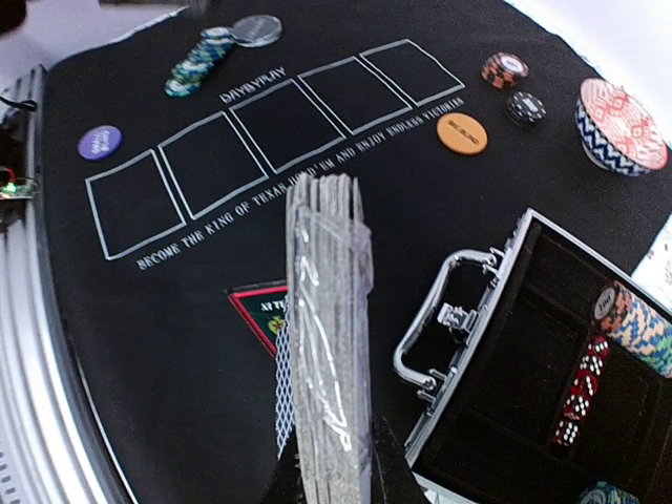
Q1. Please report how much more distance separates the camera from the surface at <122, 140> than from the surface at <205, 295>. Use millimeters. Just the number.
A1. 55

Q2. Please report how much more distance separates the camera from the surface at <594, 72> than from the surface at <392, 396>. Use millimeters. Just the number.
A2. 156

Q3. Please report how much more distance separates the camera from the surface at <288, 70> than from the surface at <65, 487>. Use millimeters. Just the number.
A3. 161

